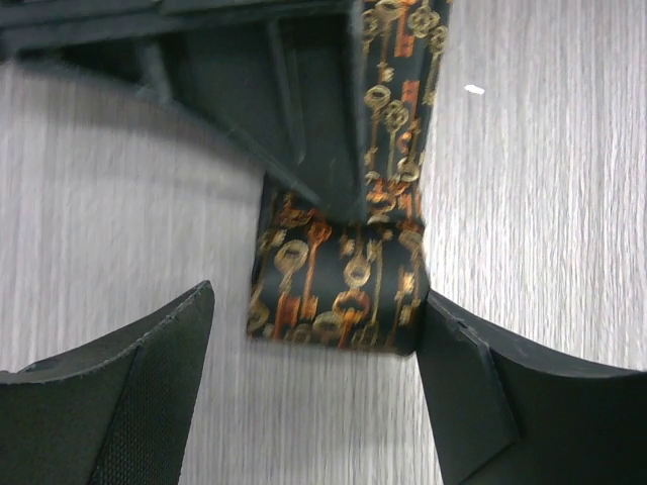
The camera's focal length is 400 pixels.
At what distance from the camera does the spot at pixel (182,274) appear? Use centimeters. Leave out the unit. 16.8
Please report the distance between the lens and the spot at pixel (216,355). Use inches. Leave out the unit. 6.6
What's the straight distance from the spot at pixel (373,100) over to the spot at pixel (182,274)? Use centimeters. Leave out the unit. 10.5
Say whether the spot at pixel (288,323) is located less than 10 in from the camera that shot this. Yes.
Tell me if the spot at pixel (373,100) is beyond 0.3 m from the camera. No.
